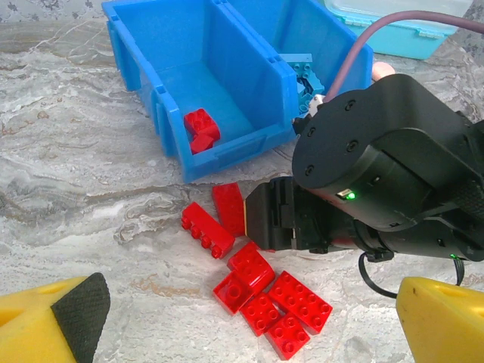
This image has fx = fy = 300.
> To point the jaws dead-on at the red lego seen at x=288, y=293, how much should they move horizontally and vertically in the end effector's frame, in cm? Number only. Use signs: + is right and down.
[4.2, 16.7]
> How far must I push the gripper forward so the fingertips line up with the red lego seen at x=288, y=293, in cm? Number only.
16.2
